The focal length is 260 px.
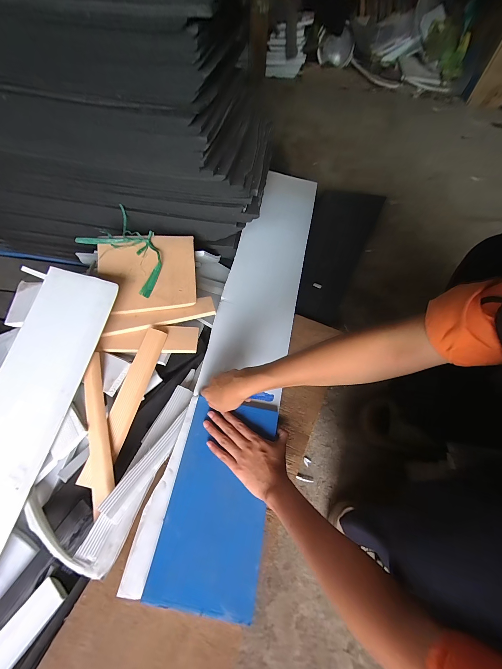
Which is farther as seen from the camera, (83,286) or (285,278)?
(285,278)

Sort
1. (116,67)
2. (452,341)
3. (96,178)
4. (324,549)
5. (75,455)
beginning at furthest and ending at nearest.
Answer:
(96,178) → (75,455) → (116,67) → (324,549) → (452,341)

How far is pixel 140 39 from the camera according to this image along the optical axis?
1.156ft

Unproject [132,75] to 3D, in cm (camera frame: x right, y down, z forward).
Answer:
(-17.3, -37.8, 38.6)

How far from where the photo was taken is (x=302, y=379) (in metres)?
0.347

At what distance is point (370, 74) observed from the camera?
5.304ft

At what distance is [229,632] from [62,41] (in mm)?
852

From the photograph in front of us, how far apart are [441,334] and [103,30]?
0.560m

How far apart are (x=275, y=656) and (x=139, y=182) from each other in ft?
2.738

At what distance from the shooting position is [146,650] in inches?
13.64

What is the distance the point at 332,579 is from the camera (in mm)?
259

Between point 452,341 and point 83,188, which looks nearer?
point 452,341

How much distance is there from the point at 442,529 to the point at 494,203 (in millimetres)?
1371

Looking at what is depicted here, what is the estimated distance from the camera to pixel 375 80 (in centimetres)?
165.6

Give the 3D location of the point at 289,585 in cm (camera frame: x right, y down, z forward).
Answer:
(6.3, 41.7, 43.9)

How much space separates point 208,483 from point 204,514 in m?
0.043

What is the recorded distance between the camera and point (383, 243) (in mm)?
873

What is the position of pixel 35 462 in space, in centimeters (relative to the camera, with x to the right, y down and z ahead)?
(-34.4, 20.5, 42.4)

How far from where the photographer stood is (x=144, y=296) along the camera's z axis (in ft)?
1.749

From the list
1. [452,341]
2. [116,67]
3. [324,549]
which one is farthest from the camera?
[116,67]

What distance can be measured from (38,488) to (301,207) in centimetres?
83.9

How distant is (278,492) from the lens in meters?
0.379

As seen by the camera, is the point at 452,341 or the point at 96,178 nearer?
the point at 452,341
